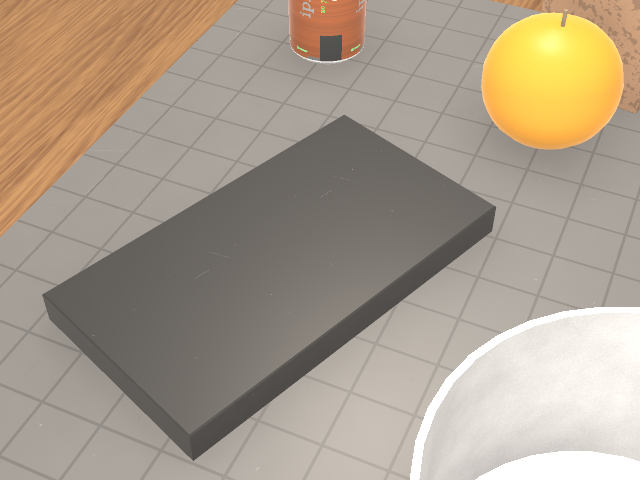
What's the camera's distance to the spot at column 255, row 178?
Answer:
About 53.4 centimetres.
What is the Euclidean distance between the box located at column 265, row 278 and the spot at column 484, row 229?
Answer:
About 12.9 centimetres apart.
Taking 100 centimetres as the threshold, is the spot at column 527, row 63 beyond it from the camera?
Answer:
No.
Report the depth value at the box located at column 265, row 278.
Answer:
Its depth is about 47.8 centimetres.
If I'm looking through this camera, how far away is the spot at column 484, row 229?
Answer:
Around 52.2 centimetres.
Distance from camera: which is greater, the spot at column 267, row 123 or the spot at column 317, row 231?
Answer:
The spot at column 267, row 123, it's more distant.
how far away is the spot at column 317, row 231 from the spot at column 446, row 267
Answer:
Best guess: 7.3 centimetres.
